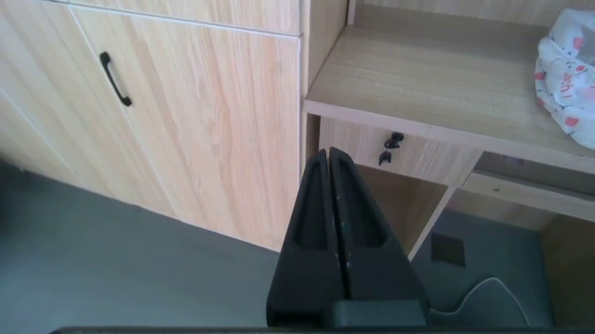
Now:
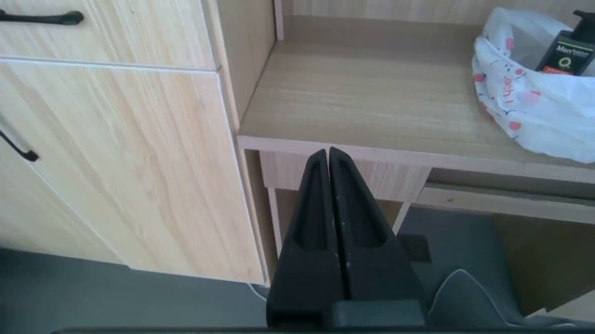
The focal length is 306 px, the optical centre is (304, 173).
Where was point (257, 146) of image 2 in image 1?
[320, 111]
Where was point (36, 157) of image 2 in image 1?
[130, 103]
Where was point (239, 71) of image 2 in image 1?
[315, 42]
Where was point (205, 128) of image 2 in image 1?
[278, 90]
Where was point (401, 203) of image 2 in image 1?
[445, 188]
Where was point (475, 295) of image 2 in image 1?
[507, 305]
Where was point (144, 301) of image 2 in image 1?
[188, 253]
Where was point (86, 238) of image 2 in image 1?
[150, 186]
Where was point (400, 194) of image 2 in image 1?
[446, 177]
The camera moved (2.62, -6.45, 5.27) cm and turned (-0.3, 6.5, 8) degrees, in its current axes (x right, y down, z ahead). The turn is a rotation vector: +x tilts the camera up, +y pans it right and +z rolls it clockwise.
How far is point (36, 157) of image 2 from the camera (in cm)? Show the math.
In image 1: (130, 103)
Lens distortion: too large to triangulate
Depth ≈ 53.1 cm
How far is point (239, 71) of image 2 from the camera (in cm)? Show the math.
In image 1: (315, 42)
Lens distortion: small
With the camera's turn undone = (315, 42) rotated by (0.3, -6.5, -8) degrees = (262, 42)
Parallax in y = 42 - 71 = -29 px
Pixels from centre = 42 - 173 = -131 px
Depth = (focal length × move down - pixels from centre × move ahead) / parallax = (306 × (-6.45) - (-131) × 5.27) / (-29) = (-1973.7 - (-690.37)) / (-29) = -1283.33 / (-29) = 44.3 cm
